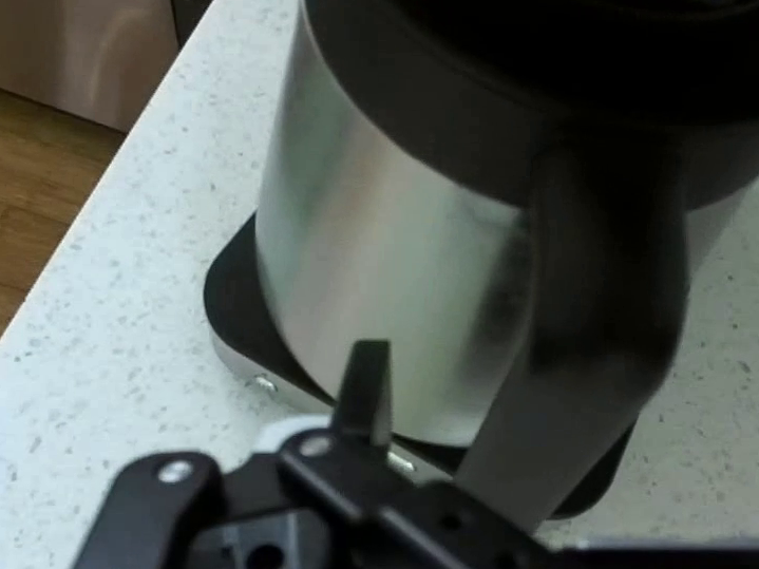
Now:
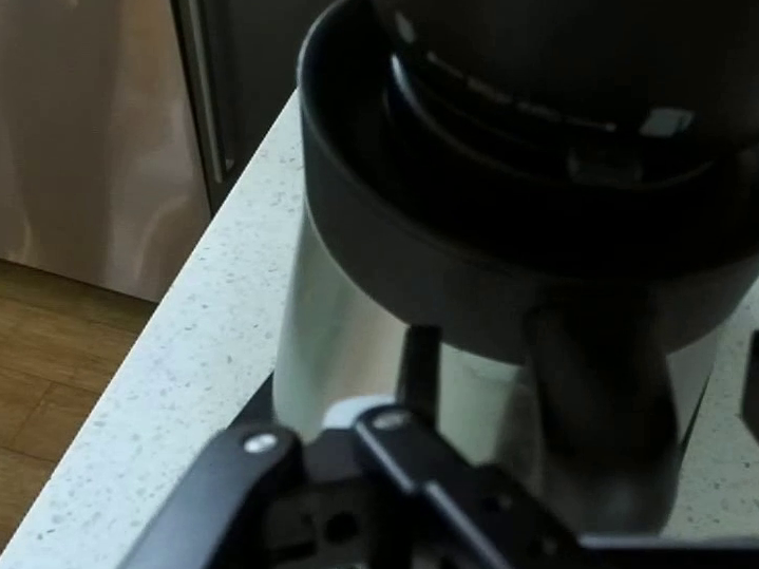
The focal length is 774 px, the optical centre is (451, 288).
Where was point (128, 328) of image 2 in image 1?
[88, 155]
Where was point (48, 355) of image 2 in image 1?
[2, 177]
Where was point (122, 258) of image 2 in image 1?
[77, 76]
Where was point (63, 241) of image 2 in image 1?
[14, 55]
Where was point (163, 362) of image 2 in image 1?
[141, 186]
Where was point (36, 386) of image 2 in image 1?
out of view
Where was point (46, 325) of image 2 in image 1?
out of view
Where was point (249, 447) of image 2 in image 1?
on the gripper
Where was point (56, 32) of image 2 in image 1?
out of view
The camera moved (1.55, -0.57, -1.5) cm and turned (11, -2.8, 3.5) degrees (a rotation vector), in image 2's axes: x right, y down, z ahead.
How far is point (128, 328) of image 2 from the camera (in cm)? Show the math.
In image 1: (88, 155)
Lens distortion: small
With the camera's turn undone = (88, 155) rotated by (-11, 2.8, -3.5) degrees = (134, 326)
Parallax in x = 134 - 128 = 6 px, too small to triangulate
Depth ~ 144.1 cm
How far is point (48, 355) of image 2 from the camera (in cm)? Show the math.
In image 1: (2, 177)
Lens distortion: small
With the camera's turn undone = (2, 177) rotated by (-11, 2.8, -3.5) degrees = (52, 353)
Parallax in x = 52 - 48 = 4 px, too small to triangulate
Depth ~ 139.0 cm
